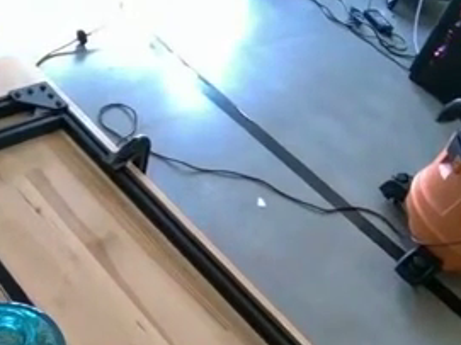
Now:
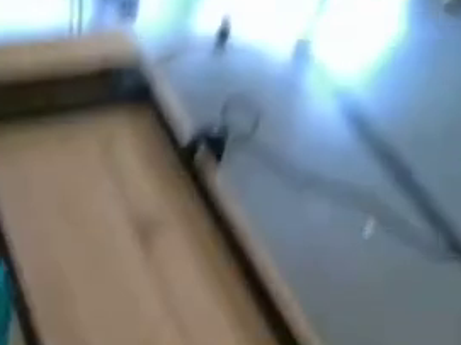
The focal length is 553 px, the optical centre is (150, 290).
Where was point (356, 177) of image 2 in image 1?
[237, 158]
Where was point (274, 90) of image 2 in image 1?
[144, 90]
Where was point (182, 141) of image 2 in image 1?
[108, 159]
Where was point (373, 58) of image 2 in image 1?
[224, 46]
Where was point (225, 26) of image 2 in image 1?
[82, 37]
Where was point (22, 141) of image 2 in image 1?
out of view
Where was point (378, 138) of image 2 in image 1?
[249, 120]
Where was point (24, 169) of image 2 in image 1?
out of view
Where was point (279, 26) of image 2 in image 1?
[132, 28]
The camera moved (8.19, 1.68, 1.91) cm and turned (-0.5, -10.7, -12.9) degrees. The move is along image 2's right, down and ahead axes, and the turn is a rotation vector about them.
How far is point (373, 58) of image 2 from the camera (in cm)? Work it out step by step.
In image 1: (224, 46)
Lens distortion: small
With the camera's turn undone = (224, 46) rotated by (0.5, 10.7, 12.9) degrees = (390, 63)
Disparity in x = 390 − 373 = 17 px
Pixels from centre = 390 − 150 = 240 px
Depth = (focal length × move right − pixels from centre × move ahead) / disparity = (553 × 8.19 − 240 × 1.91) / 17 = (4529.07 − 458.4) / 17 = 4070.67 / 17 = 239.5 cm
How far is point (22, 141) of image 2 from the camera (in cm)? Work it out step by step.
In image 1: out of view, so can't triangulate
Depth by eye ≈ 68.5 cm
